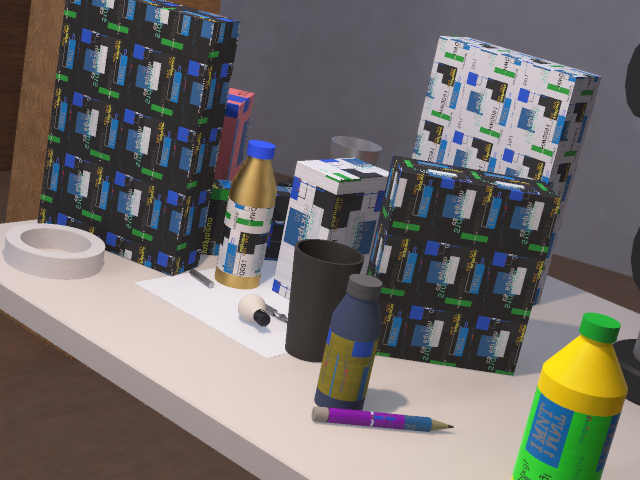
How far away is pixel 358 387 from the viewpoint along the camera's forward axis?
102.0 centimetres

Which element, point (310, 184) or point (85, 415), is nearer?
point (310, 184)

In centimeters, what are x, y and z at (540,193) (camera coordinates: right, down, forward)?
(22.0, -4.6, 113.4)

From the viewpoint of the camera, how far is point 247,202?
124.1cm

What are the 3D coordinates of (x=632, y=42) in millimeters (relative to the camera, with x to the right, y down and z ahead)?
(1176, -743, 4286)

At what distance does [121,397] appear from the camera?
269.7 cm

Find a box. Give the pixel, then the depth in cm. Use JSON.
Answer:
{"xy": [138, 126], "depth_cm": 125.0}

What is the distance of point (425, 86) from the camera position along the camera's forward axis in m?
4.606

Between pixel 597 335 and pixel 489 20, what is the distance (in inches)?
146.21

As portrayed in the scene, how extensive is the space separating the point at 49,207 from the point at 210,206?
0.616 ft

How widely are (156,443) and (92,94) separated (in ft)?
4.596

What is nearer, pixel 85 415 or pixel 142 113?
pixel 142 113

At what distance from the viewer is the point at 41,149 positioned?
2809mm

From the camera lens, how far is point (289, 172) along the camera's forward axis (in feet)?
16.085

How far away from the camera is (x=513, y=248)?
45.01 inches

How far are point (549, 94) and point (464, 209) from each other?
26.6cm

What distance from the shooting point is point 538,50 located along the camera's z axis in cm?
441.5

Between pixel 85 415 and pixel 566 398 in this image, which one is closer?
pixel 566 398

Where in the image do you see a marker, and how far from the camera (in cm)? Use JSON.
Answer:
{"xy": [376, 419], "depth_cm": 101.0}
